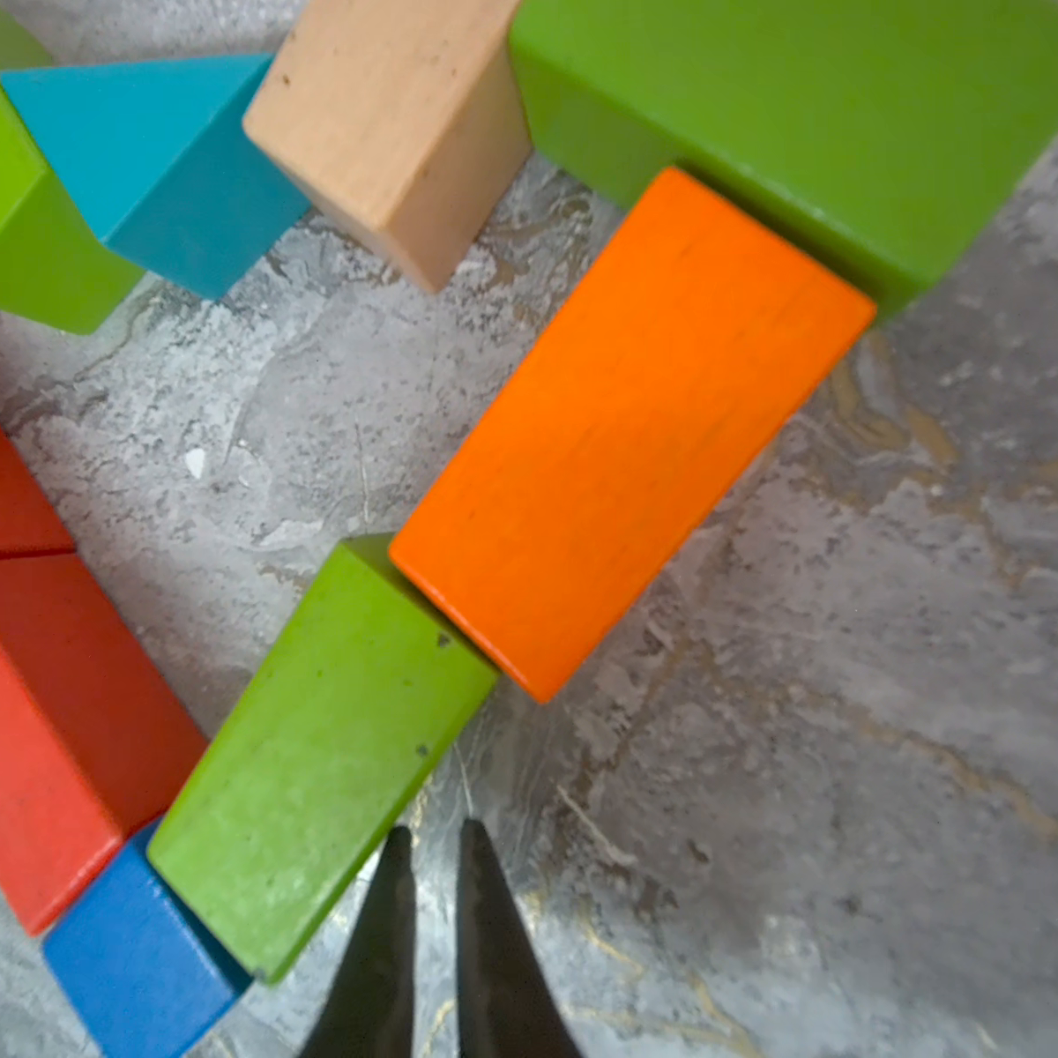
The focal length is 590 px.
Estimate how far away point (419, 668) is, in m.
0.084
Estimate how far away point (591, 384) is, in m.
0.077
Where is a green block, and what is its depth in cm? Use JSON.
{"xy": [372, 681], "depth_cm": 8.6}
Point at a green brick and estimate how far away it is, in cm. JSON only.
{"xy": [866, 119], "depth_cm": 6.7}
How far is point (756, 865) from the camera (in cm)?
9.8
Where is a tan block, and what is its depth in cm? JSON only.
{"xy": [383, 115], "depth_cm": 8.4}
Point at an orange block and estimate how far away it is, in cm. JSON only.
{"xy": [701, 328], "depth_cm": 7.3}
